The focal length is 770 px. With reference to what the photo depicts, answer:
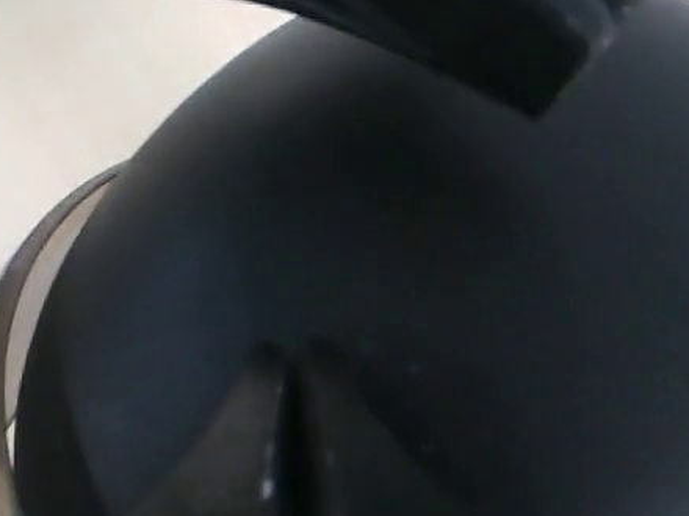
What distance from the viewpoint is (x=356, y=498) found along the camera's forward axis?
0.256 ft

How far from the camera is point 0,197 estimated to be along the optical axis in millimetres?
585

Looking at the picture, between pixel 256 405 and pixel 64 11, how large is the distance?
647 mm

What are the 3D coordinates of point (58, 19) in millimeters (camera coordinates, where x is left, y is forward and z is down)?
(249, 648, -208)

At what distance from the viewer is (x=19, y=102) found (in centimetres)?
61.8

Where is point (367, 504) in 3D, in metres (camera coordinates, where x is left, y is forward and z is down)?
(-0.002, 0.077, 0.023)

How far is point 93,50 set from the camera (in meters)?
0.634

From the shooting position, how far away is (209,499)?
0.076m

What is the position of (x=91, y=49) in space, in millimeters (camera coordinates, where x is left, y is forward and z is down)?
(215, 635, -177)

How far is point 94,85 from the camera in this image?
2.038 feet

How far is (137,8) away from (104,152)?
143mm

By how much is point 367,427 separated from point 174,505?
2.6cm

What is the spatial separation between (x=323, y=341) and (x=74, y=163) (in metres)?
0.527

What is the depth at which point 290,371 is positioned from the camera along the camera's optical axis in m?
0.108

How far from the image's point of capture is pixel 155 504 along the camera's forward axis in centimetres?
7.5

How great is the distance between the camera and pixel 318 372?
105mm
